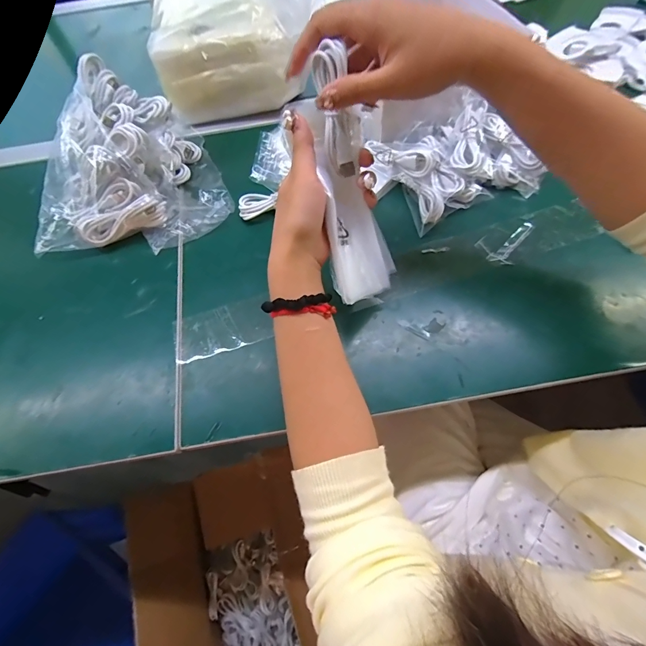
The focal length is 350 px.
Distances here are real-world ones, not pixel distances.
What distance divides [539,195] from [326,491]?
1.382 ft

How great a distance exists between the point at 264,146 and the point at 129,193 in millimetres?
182

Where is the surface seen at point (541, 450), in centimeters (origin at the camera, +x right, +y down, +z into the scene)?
(27.4, 16.0, 43.3)

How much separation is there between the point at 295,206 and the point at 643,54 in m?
0.63

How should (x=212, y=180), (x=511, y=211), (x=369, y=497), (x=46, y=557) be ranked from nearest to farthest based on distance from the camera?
(x=369, y=497) → (x=511, y=211) → (x=212, y=180) → (x=46, y=557)

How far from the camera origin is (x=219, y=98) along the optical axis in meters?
0.49

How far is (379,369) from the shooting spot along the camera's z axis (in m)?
0.35

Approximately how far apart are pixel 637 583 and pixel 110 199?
0.58 metres

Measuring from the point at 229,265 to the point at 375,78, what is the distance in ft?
0.82

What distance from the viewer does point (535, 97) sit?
0.25 m

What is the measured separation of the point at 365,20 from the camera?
24.2 centimetres

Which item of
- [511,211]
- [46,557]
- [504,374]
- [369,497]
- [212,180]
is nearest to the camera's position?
[369,497]

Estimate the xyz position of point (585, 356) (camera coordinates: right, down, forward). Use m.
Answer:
(0.264, 0.033, 0.346)

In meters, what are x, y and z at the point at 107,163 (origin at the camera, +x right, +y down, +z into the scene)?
(-0.246, -0.182, 0.393)

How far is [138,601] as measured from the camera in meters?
0.64

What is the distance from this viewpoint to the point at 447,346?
0.36m

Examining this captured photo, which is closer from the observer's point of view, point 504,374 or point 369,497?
point 369,497

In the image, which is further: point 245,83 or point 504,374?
point 245,83

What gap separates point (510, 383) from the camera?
13.33 inches

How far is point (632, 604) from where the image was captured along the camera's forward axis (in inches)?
7.93

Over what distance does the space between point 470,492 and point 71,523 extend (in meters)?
0.94

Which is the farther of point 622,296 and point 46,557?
point 46,557

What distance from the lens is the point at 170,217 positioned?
432 mm
